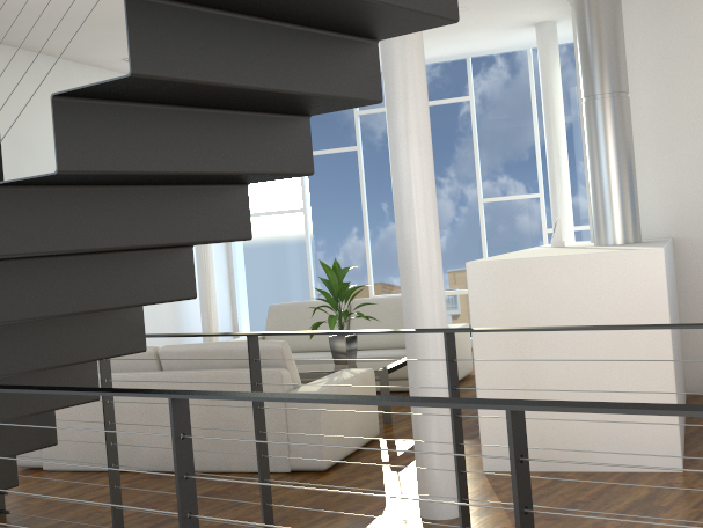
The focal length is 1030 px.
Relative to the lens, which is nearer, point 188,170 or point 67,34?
point 188,170

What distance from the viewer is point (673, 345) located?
4108 mm

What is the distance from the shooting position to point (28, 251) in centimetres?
236

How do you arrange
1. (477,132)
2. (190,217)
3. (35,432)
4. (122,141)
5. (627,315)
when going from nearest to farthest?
(122,141) → (190,217) → (35,432) → (627,315) → (477,132)

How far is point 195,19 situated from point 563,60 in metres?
6.64

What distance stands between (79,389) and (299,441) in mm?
2373

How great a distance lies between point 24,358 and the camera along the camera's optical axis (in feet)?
9.56

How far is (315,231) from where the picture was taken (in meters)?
9.10

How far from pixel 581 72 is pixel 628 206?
688 millimetres

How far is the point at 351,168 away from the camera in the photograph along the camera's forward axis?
29.4 ft

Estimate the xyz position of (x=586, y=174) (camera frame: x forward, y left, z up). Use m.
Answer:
(5.95, -1.33, 0.51)

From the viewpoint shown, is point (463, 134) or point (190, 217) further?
point (463, 134)

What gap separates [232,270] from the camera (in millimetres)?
9311

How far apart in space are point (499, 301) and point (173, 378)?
1.49 meters

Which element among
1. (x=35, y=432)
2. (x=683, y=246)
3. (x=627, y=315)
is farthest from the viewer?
(x=683, y=246)

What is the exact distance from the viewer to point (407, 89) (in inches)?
137

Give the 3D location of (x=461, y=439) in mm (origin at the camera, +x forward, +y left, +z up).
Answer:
(2798, -293, -471)

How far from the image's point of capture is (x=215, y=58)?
86.7 inches

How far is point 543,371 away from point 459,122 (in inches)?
190

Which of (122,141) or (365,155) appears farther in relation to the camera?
(365,155)

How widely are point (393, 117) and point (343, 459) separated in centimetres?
176

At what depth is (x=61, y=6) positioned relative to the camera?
558 cm

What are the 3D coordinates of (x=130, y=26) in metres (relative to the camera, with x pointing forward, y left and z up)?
(2.00, 0.44, 0.47)
